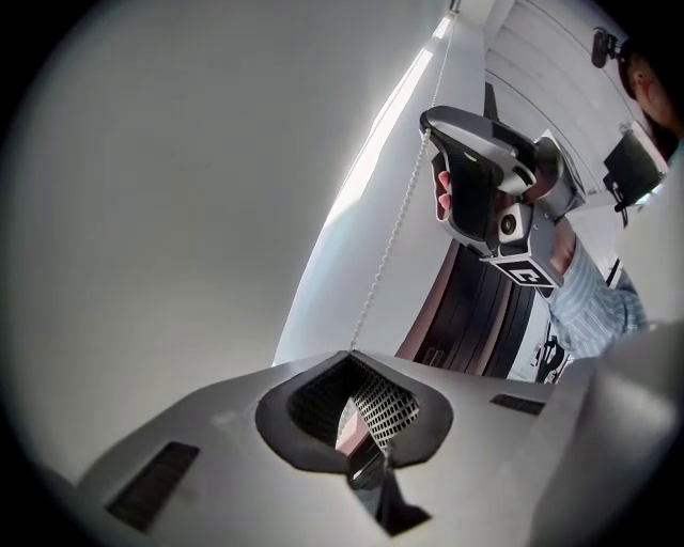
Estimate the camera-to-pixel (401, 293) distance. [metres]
0.227
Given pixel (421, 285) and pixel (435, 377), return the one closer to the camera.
pixel (435, 377)
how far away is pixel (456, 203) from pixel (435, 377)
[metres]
0.142
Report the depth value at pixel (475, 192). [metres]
0.119
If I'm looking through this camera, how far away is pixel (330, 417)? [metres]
0.080
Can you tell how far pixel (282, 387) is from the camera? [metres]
0.063
